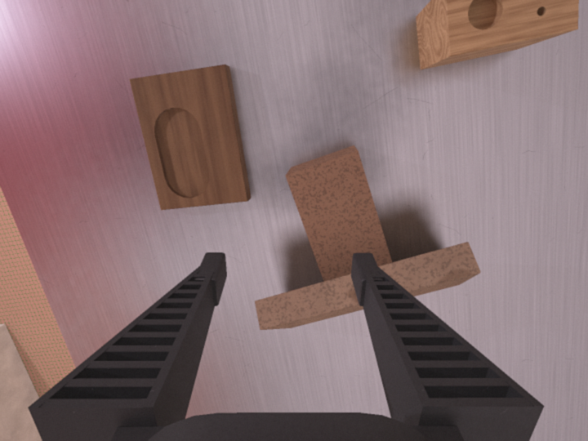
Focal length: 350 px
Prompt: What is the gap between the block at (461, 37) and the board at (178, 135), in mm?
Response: 130

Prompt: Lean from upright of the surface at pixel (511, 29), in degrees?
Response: 90

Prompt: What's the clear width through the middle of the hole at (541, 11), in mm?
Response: 4

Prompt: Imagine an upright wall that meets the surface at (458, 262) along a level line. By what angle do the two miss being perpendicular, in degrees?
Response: 34

